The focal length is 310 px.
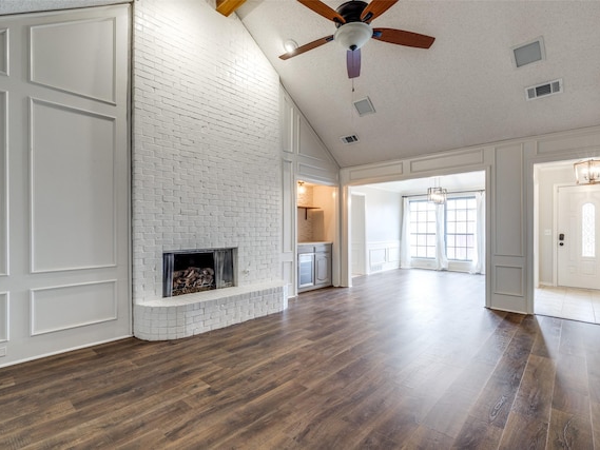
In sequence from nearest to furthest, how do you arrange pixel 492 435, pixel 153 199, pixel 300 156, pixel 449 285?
pixel 492 435, pixel 153 199, pixel 300 156, pixel 449 285

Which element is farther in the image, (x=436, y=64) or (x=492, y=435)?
(x=436, y=64)

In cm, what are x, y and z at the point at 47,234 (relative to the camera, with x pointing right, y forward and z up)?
(-254, 309, -9)

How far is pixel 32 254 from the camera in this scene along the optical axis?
9.80 ft

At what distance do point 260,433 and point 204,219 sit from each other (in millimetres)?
2949

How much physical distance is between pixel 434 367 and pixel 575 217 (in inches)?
230

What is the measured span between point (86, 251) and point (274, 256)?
2.68m

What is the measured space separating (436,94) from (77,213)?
15.9ft

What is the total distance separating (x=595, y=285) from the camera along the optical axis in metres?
6.12

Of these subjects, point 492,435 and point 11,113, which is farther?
point 11,113

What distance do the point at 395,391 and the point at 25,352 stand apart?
346 cm

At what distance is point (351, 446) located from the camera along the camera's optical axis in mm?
1801

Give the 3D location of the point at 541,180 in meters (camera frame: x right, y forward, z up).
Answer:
(5.23, 6.62, 0.96)

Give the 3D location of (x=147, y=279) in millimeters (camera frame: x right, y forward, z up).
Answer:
(-1851, 3709, -663)

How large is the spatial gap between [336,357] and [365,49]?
3925mm

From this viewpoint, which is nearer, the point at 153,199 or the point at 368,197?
the point at 153,199

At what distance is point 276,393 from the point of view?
238 cm

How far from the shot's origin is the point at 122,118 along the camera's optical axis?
3593mm

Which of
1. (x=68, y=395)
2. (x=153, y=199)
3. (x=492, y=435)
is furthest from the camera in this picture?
(x=153, y=199)

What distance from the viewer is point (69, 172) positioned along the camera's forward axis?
322cm

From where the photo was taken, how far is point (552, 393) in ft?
7.79

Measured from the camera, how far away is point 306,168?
592 centimetres

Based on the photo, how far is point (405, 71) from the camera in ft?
14.0
